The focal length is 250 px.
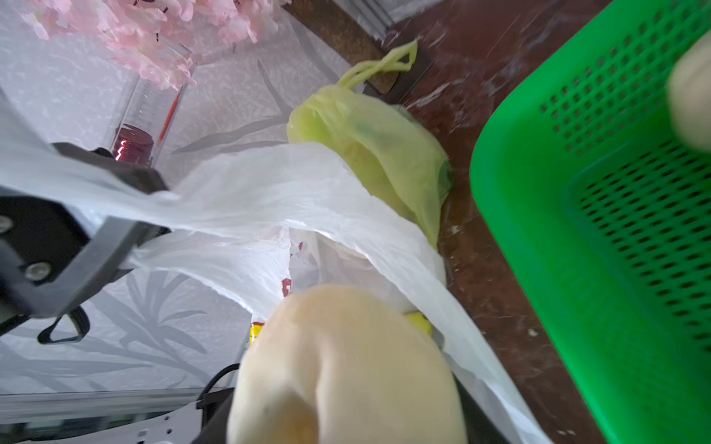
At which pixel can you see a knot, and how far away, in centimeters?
[379,64], 30.5 centimeters

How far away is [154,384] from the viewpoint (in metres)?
0.63

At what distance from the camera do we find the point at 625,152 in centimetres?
20.0

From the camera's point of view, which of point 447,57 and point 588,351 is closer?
point 588,351

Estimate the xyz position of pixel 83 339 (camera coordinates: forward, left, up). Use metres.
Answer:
(0.532, 0.563, -0.232)

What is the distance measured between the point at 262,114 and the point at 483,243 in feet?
1.69

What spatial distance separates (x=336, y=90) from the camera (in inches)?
10.87

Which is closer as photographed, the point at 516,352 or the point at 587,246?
the point at 587,246

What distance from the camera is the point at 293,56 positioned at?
1.842 feet

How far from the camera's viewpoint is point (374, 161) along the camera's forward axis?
29.5 cm

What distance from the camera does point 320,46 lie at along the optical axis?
58.3cm

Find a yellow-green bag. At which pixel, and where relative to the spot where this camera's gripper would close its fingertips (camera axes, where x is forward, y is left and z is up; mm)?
(384, 153), offset (176, -40, 121)

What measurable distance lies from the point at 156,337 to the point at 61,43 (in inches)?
22.08

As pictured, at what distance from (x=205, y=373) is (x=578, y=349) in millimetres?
820

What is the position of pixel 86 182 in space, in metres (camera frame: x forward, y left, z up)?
(0.088, 0.092, 0.013)

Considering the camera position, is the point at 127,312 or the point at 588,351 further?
the point at 127,312

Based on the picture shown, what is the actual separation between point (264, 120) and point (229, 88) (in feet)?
0.29

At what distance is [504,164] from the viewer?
0.19 metres

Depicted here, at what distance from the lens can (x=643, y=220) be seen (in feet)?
0.60

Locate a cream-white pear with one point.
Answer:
[346, 365]
